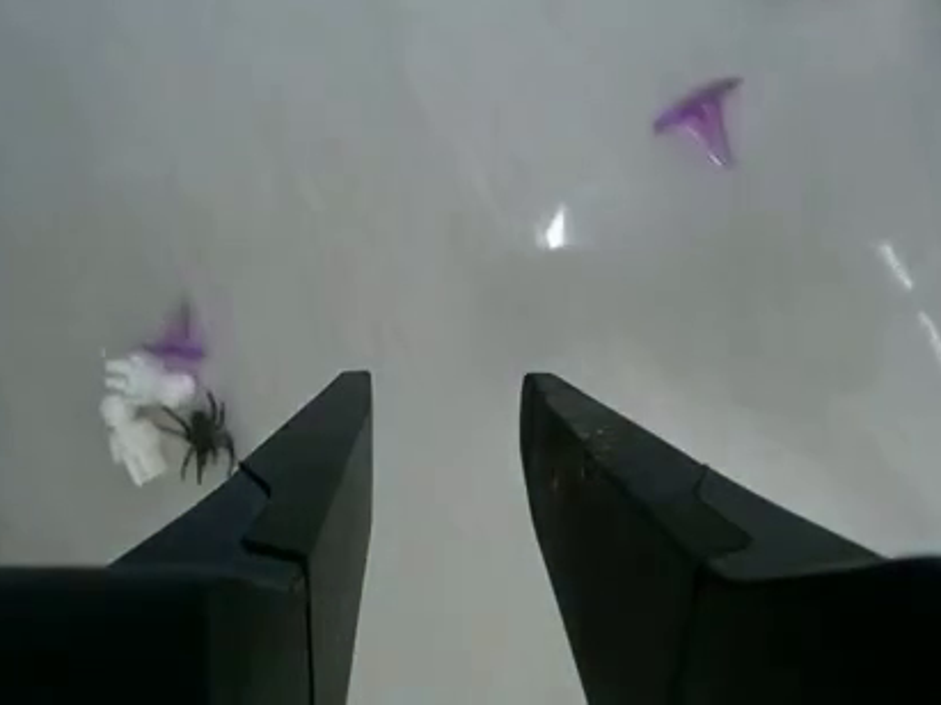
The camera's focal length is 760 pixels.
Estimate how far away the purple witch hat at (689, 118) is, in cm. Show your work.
Real size ≈ 1.7 cm
Opposite edges: (660, 116), (724, 122)
Size in the image = √((724 - 660)² + (122 - 116)²) = 64 px
Depth = focal length · real size / size in the image = 760 · 1.7 / 64 = 20.2 cm
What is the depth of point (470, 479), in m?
0.239
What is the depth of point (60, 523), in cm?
30.4
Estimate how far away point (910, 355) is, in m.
0.193
